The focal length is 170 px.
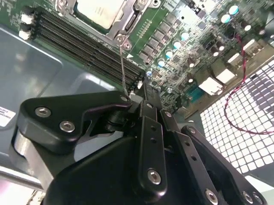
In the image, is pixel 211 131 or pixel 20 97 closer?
pixel 20 97

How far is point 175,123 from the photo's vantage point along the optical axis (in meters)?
0.117

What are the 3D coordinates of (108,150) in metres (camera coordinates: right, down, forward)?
(-0.012, 0.021, 0.073)

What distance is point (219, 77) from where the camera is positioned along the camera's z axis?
19.0 cm

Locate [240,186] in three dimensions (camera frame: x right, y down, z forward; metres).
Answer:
(0.051, 0.042, 0.082)

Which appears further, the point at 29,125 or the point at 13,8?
the point at 13,8

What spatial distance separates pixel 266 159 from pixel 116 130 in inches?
4.49

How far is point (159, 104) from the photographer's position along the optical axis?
0.441 feet

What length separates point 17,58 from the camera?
189 mm

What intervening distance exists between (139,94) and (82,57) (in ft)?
0.383

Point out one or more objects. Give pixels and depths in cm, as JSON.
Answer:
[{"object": "thin metal lever", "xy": [123, 69], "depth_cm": 22.5}]

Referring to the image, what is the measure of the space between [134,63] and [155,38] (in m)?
0.043

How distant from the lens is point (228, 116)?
0.175 metres

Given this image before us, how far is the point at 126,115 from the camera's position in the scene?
110 mm

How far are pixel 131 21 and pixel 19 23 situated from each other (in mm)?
138

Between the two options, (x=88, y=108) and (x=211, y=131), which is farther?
(x=211, y=131)

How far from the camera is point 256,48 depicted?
176mm

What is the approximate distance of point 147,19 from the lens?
18.4 centimetres
